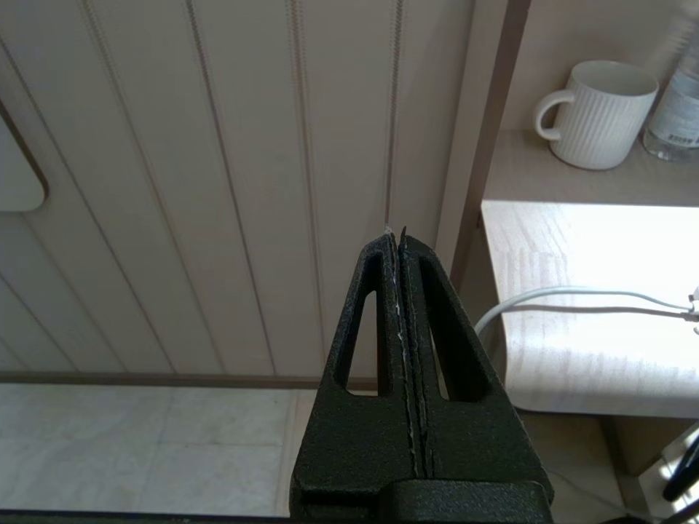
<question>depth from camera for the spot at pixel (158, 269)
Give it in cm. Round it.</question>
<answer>82 cm.</answer>
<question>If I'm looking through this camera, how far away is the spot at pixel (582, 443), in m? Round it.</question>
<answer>1.00 m.</answer>
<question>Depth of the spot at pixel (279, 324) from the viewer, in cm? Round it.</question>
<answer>94 cm.</answer>
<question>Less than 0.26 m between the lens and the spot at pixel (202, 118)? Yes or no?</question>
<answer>No.</answer>
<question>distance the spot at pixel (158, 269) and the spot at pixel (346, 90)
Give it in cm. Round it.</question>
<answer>46 cm.</answer>
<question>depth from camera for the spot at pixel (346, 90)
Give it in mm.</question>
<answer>589 mm.</answer>
